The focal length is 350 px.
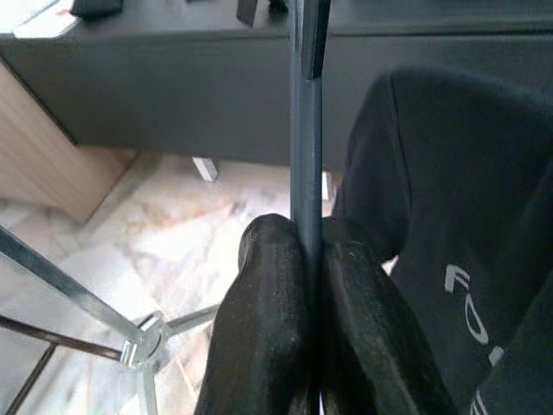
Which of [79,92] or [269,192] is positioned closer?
[79,92]

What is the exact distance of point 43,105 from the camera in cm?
94.4

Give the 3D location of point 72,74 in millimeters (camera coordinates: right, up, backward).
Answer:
(-492, 316, -816)

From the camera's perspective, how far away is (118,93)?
2.674 feet

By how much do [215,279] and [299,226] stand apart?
884mm

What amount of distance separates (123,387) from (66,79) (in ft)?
2.44

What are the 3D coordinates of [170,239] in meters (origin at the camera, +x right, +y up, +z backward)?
(-0.327, -0.095, -1.039)

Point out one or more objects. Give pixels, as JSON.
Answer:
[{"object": "thin dark hanger", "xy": [306, 164]}]

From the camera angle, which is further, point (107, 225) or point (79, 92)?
point (107, 225)

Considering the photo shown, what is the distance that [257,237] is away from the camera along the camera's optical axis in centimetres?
7.8

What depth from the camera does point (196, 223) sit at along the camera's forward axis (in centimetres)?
105.6

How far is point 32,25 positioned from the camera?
0.80 m

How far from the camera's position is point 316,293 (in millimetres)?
72

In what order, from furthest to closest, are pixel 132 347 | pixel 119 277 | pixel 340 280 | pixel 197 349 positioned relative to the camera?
pixel 119 277
pixel 197 349
pixel 132 347
pixel 340 280

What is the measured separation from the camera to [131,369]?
0.52 m

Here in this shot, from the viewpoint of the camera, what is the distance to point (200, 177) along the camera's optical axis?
117.3 cm

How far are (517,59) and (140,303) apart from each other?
0.95 m
